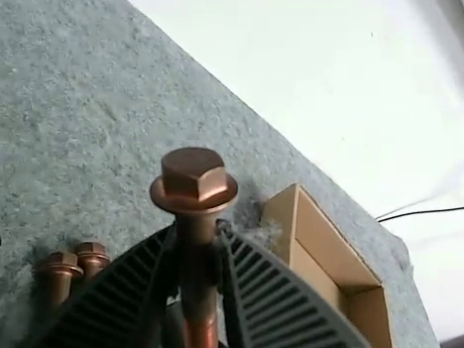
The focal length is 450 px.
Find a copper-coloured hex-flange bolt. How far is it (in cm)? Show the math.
Location: (94, 259)
Edge pixels: (78, 264), (105, 251)
Size in the image = sqrt((105 - 78)**2 + (264 - 251)**2) = 30 px
Physical size ~ 1.4 cm
Distance = focal length * physical size / size in the image = 450 * 1.4 / 30 = 21.0 cm
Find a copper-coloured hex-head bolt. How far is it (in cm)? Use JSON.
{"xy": [59, 268], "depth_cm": 20.0}
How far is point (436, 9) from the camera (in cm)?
44.1
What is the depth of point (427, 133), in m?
0.573
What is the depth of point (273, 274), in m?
0.108
